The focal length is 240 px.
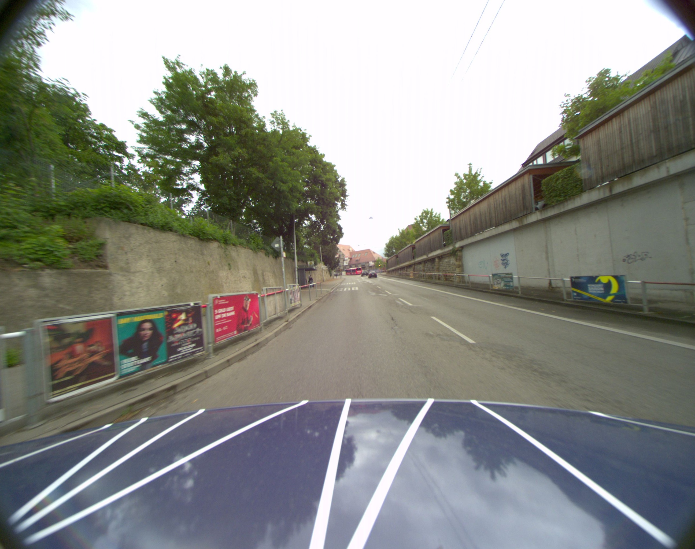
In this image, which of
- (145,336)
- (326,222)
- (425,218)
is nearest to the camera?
(145,336)

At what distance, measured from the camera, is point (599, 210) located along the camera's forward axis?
9.58 m

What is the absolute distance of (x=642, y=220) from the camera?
26.9ft

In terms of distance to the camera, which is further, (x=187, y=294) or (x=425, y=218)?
(x=425, y=218)

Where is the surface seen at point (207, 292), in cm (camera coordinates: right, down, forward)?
(-616, 66, 1067)

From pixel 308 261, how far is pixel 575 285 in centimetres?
3135

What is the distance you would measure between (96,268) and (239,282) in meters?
7.54

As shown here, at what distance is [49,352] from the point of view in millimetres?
2600

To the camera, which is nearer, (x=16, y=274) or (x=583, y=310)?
(x=16, y=274)

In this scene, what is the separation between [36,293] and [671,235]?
652 inches

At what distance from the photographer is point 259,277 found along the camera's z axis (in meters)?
16.8

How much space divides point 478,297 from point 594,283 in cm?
517

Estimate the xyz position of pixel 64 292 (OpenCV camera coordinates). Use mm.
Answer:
(-6346, 348, 5439)

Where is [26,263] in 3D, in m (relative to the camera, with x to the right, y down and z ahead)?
(-6.71, -0.28, 5.08)

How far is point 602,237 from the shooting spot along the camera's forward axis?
9582mm

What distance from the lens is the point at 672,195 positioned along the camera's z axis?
7379 millimetres

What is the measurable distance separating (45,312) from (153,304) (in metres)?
2.62

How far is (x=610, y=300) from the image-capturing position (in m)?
9.12

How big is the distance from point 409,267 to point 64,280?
3992 centimetres

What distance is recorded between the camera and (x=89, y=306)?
588 centimetres

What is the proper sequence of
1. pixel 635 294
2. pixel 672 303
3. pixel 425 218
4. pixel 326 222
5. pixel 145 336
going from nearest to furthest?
pixel 145 336, pixel 672 303, pixel 635 294, pixel 326 222, pixel 425 218

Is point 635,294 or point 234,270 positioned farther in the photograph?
point 234,270

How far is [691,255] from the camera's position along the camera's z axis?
7.08m
